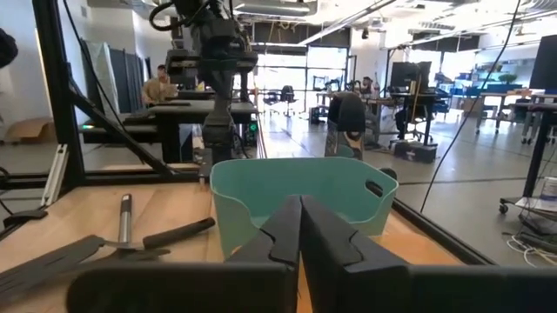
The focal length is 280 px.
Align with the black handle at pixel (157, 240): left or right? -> left
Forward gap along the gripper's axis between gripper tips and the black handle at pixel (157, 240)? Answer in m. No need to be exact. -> 0.28
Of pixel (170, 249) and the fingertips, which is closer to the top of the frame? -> the fingertips
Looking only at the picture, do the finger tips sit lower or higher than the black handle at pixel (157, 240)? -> higher
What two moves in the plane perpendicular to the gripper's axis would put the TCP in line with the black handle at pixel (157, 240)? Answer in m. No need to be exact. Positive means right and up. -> (-0.20, -0.22)
